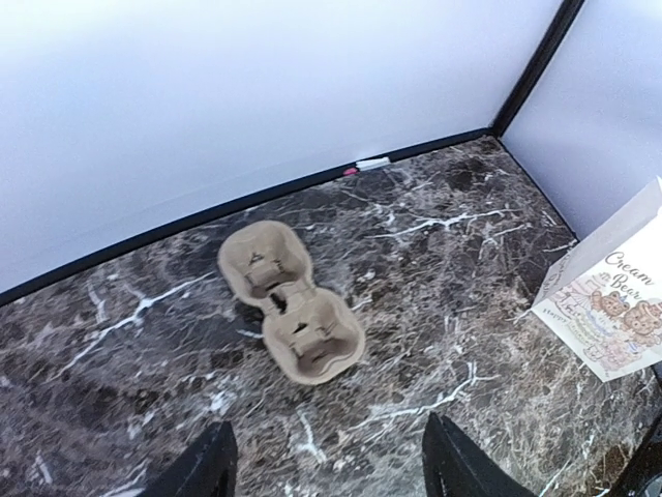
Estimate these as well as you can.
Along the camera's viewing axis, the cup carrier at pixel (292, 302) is 411 mm out.
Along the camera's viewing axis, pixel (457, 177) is 618 mm out.
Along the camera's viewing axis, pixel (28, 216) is 343 mm out.
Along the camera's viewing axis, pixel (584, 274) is 394 mm out.
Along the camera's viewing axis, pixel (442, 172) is 617 mm out.
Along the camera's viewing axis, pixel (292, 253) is 448 mm out.
